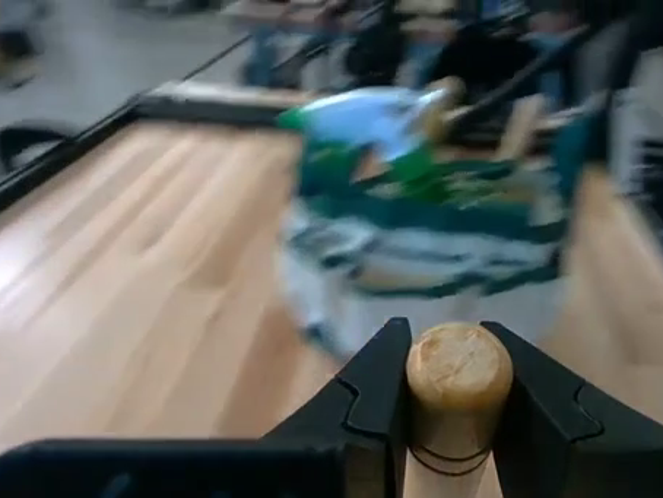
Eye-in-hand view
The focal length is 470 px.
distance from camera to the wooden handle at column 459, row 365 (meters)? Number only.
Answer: 0.082
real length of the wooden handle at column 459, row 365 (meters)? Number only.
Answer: 0.029
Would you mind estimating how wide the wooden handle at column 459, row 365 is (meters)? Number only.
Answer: 0.016
